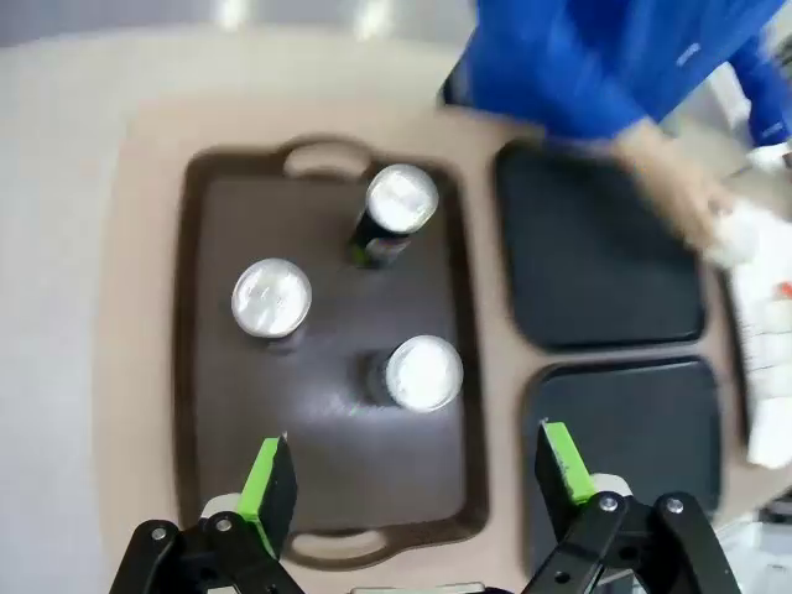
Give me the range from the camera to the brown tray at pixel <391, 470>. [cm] 40.2 cm
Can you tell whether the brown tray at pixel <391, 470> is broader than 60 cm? no
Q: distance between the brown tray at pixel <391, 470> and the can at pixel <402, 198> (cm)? 24.6 cm
